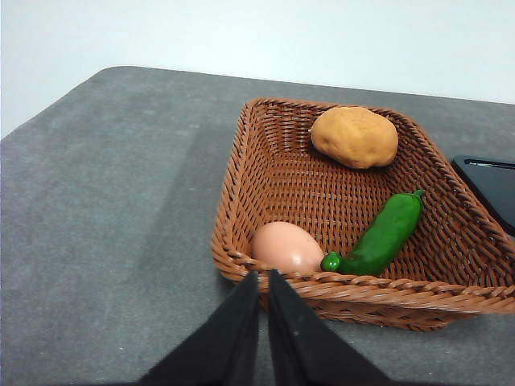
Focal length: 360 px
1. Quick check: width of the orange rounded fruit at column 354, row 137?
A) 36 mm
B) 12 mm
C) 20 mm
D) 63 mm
D) 63 mm
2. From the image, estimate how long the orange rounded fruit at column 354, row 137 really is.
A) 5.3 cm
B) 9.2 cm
B) 9.2 cm
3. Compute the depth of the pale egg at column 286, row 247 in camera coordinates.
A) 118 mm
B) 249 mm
B) 249 mm
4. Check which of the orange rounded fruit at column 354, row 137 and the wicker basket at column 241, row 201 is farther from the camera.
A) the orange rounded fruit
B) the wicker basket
A) the orange rounded fruit
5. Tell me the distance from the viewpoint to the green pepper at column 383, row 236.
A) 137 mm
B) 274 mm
B) 274 mm
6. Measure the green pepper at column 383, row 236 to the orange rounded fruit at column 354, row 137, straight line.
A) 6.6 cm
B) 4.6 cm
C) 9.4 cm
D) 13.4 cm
D) 13.4 cm
